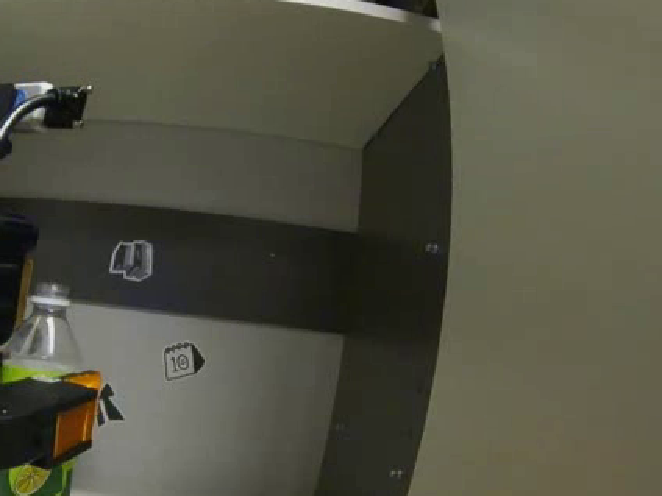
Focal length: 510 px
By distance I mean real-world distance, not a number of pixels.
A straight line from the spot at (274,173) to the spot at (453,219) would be 261 millimetres long.
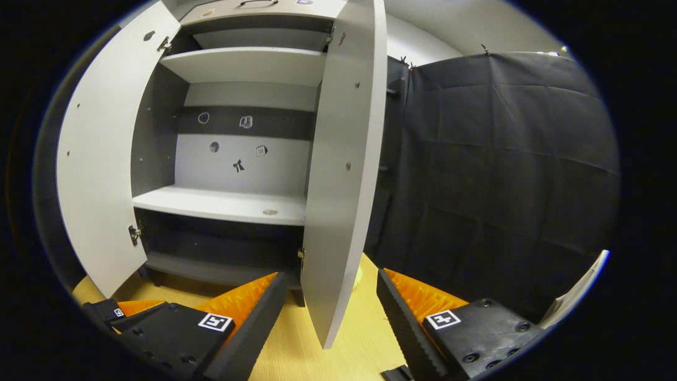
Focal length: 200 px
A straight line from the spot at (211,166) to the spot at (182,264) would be 372 millimetres long.
